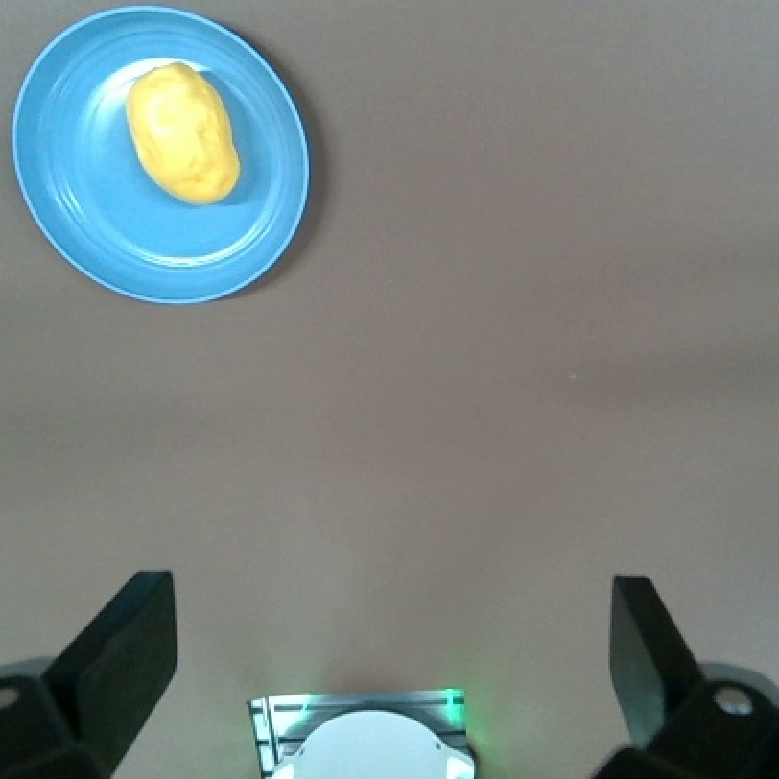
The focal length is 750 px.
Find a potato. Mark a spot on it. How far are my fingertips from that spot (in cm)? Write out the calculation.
Where the fingertips would meet: at (401, 591), depth ≈ 16.4 cm
Potato: at (173, 108), depth ≈ 46.6 cm
Ahead = object depth - fingertip depth = 46.6 - 16.4 = 30.2 cm
Right of the fingertips ≈ -16.3 cm
Down from the fingertips ≈ -19.4 cm
Total distance = √(ahead² + right² + down²) = √(30.2² + (-16.3)² + (-19.4)²) = 39.4 cm
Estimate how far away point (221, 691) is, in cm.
67.3
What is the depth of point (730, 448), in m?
0.60
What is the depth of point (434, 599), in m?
0.64
